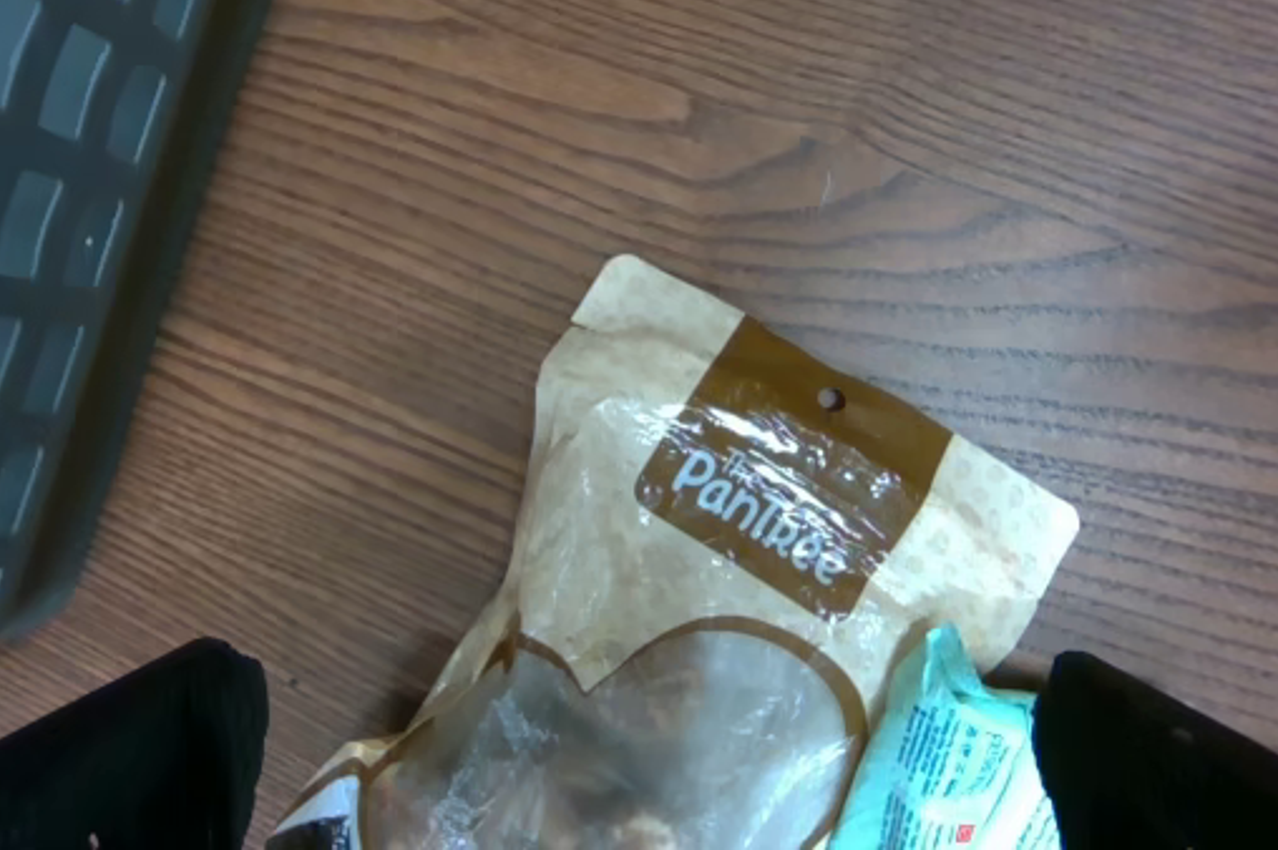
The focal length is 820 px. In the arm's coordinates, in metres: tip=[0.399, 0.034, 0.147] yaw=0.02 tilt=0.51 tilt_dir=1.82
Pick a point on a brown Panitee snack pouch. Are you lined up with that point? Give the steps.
Brown Panitee snack pouch: at (766, 524)
Spot straight below the gripper: (698, 542)
Offset right in the picture ≈ 0.018 m
Offset up in the picture ≈ 0.006 m
Picture right, in the arm's axes = (cos(yaw), sin(yaw)) = (cos(0.02), sin(0.02)) = (1.000, 0.020)
Picture up, in the arm's axes = (-sin(yaw), cos(yaw)) = (-0.020, 1.000)
Move = offset right × picture right + offset up × picture up = 0.018 × (1.000, 0.020) + 0.006 × (-0.020, 1.000) = (0.018, 0.006) m
New position = tip + move = (0.399, 0.034) + (0.018, 0.006) = (0.417, 0.040) m
Distance to move = √(0.018² + 0.006²) = 0.019 m
Lined up (within 0.02 m)? 0.019 < 0.02, so yes
